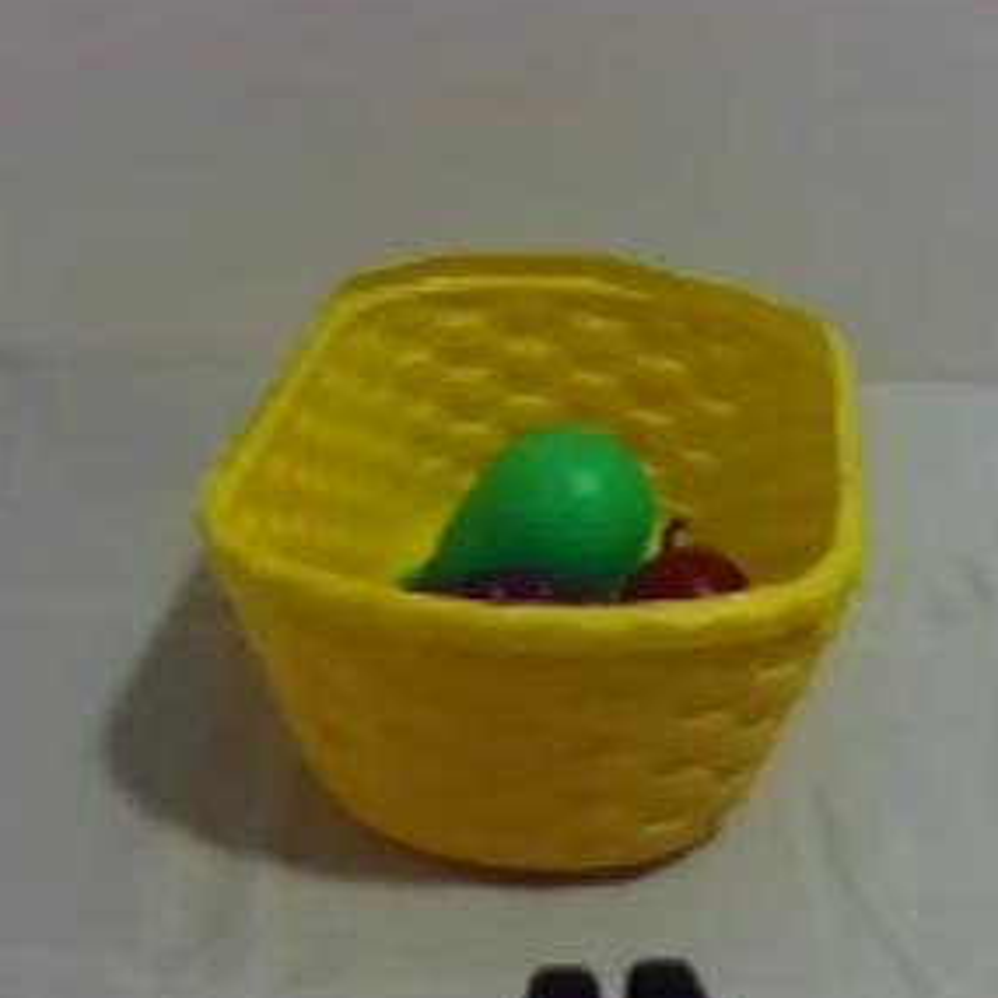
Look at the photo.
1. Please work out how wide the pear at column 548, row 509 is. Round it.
7 cm.
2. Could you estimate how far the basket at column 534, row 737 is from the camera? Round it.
35 cm.
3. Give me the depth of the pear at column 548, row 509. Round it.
45 cm.
